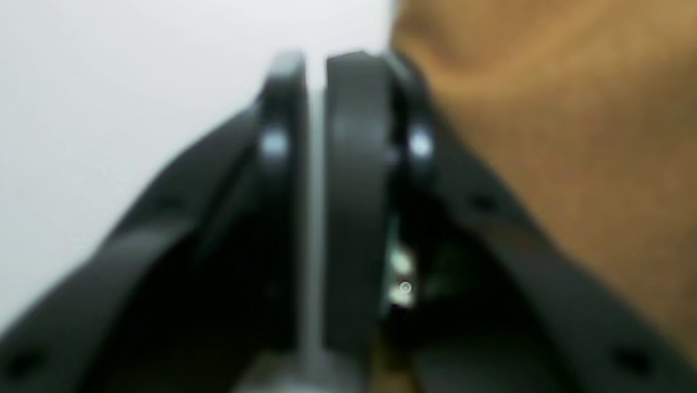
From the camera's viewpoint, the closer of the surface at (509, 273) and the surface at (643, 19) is the surface at (509, 273).
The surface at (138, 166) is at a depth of 122 mm.
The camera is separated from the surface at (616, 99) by 121 mm.
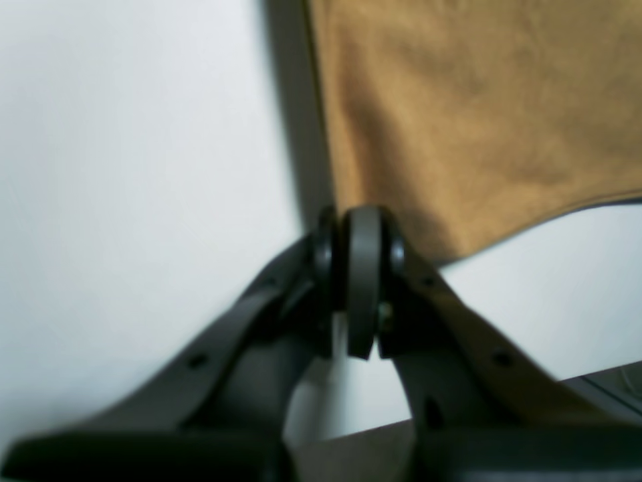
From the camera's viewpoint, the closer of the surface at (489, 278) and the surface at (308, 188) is the surface at (308, 188).
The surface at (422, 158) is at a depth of 115 mm.
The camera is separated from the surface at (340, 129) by 109 mm.
